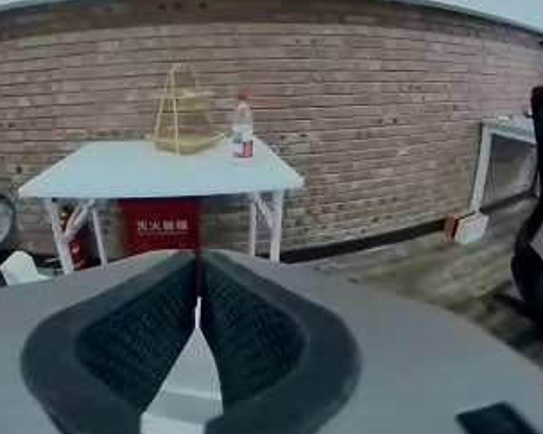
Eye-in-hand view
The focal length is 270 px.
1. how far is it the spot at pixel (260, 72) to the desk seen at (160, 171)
0.69m
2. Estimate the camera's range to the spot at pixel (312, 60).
1.15m
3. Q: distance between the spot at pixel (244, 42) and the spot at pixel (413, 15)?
0.96m
